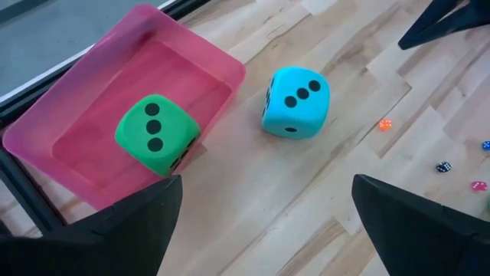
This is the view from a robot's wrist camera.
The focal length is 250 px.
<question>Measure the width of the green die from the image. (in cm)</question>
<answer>8.3cm</answer>
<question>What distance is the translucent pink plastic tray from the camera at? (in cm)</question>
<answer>39.8cm</answer>
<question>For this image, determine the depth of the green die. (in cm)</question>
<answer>29.0cm</answer>
